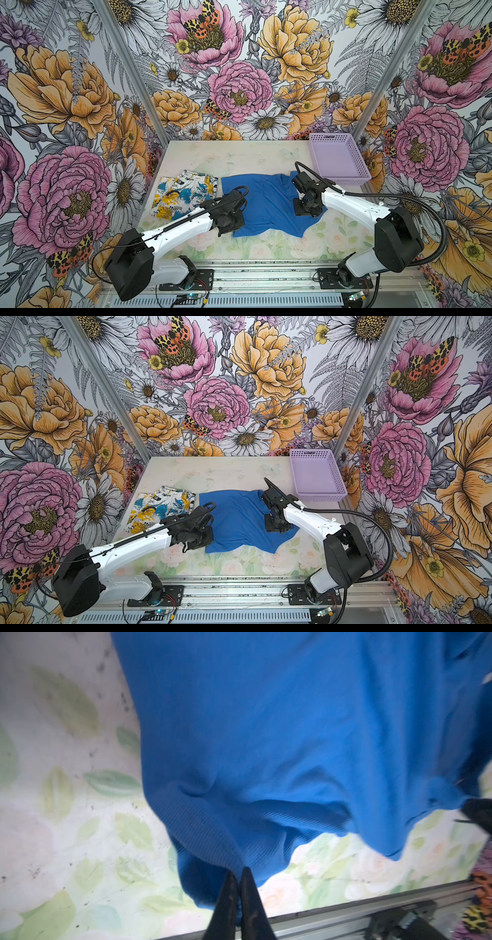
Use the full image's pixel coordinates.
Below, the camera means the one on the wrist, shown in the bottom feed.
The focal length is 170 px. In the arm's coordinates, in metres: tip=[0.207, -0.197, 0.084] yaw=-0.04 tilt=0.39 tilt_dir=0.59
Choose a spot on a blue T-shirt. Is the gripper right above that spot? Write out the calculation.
Blue T-shirt: at (265, 725)
Spot straight below the gripper: (214, 822)
Offset right in the picture ≈ 0.046 m
Offset up in the picture ≈ 0.080 m
Picture right, in the arm's axes = (cos(yaw), sin(yaw)) = (cos(-0.04), sin(-0.04)) = (0.999, -0.040)
Picture up, in the arm's axes = (-sin(yaw), cos(yaw)) = (0.040, 0.999)
Move = offset right × picture right + offset up × picture up = 0.046 × (0.999, -0.040) + 0.080 × (0.040, 0.999) = (0.049, 0.078) m
New position = tip + move = (0.207, -0.197) + (0.049, 0.078) = (0.256, -0.119) m
Distance to move = √(0.049² + 0.078²) = 0.092 m
Lined up (within 0.02 m)? 0.092 ≥ 0.02, so no
